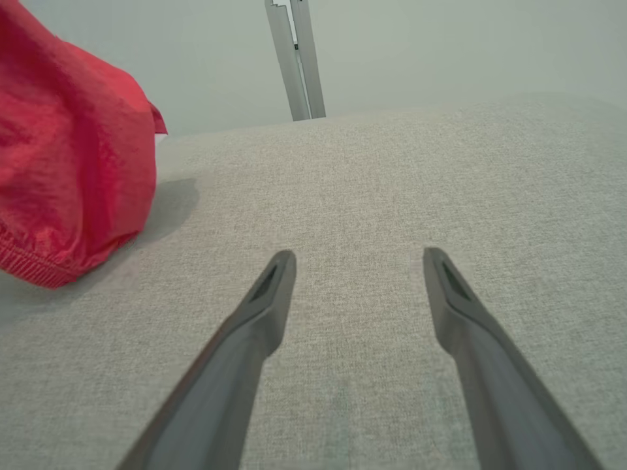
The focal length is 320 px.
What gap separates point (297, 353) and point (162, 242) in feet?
0.467

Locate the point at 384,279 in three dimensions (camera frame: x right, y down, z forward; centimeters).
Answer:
(4.2, 2.6, 18.8)

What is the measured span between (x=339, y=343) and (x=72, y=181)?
0.193 m

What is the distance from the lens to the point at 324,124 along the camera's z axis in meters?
0.391

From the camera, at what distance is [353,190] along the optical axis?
0.845ft

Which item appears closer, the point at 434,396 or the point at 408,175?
the point at 434,396

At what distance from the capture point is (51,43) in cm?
18.6

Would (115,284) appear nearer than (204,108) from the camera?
Yes

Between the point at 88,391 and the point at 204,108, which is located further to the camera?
the point at 204,108

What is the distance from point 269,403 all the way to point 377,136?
10.48 inches

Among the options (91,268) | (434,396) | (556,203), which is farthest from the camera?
(91,268)

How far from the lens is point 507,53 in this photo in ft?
1.959

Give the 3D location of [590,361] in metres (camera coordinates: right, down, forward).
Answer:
(0.129, 0.059, 0.135)

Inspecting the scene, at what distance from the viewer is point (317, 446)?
0.138 meters

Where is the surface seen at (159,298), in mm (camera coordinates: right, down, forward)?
(-95, 39, 209)

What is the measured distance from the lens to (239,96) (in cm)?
69.5

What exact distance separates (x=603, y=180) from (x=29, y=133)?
387mm

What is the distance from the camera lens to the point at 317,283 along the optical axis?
0.638ft

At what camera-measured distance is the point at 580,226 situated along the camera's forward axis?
192 mm

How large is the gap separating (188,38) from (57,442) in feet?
2.225

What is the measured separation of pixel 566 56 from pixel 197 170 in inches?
29.04

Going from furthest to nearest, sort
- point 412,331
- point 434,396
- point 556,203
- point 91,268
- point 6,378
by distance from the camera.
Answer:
point 91,268, point 556,203, point 6,378, point 412,331, point 434,396

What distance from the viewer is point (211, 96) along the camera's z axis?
0.699 meters
